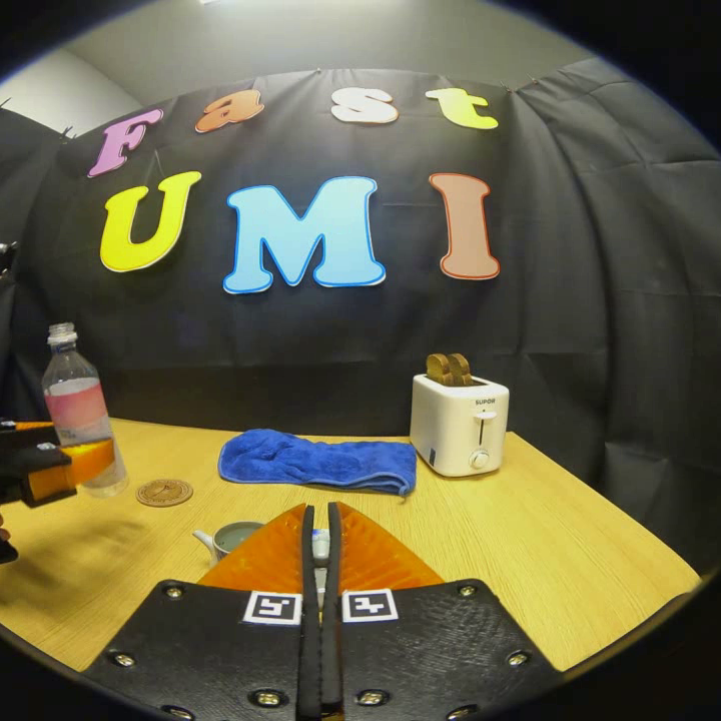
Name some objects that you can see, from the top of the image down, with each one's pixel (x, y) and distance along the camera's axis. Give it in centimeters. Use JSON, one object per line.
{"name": "blue letter M", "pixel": [336, 217], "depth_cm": 61.9}
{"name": "yellow letter U", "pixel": [118, 252], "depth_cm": 66.2}
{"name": "brown letter I", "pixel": [469, 256], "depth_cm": 60.3}
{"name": "white toaster", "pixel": [457, 431], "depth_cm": 43.3}
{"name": "blue towel", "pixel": [253, 456], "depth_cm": 52.4}
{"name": "round brown coaster", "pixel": [158, 493], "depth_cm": 40.2}

